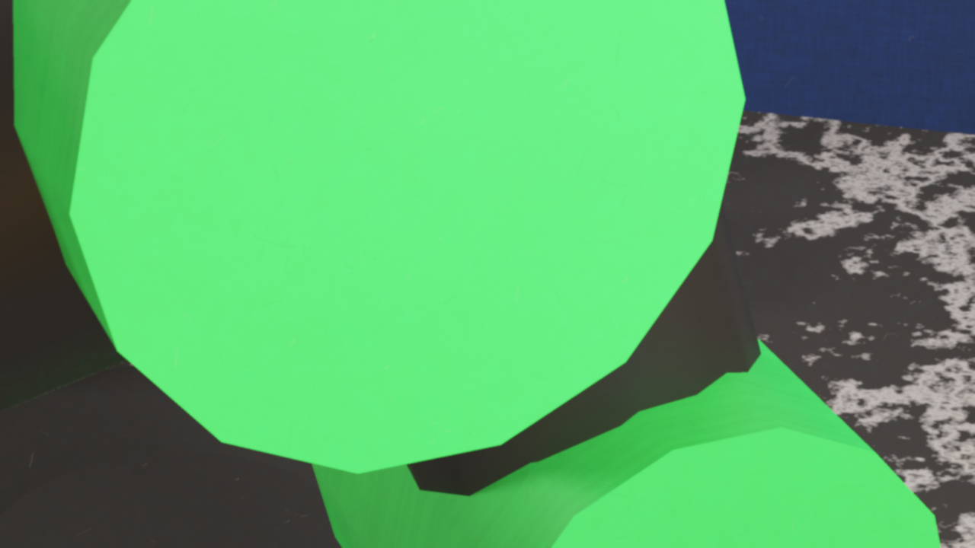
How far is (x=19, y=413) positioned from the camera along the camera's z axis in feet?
3.341

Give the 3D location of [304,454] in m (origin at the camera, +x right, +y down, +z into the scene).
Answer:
(-0.027, 0.027, 0.447)

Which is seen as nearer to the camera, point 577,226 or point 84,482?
point 577,226

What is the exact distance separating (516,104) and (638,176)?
25 mm

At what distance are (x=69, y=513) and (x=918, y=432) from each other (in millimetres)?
286

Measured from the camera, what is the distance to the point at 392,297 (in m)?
0.442

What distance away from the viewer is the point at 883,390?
1044 millimetres

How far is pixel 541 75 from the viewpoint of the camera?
1.429 ft

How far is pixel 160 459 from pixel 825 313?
0.255m

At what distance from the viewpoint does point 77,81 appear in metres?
0.416

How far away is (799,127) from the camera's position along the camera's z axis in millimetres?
1252

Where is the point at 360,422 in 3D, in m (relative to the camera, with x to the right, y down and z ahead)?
(-0.019, 0.022, 0.449)

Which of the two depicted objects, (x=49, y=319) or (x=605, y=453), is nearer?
(x=49, y=319)

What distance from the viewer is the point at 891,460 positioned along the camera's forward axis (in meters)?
1.000

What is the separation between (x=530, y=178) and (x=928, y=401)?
614 millimetres

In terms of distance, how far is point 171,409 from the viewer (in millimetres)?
1024

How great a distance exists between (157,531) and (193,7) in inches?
22.42

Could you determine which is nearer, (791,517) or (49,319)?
(49,319)

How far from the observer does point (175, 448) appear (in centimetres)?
101.2

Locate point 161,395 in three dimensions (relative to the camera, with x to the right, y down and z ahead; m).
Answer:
(-0.112, 0.042, 1.030)

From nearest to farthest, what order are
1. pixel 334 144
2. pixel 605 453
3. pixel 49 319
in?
pixel 334 144, pixel 49 319, pixel 605 453

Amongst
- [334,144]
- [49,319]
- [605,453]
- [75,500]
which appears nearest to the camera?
[334,144]

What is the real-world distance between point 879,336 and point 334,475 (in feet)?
1.473
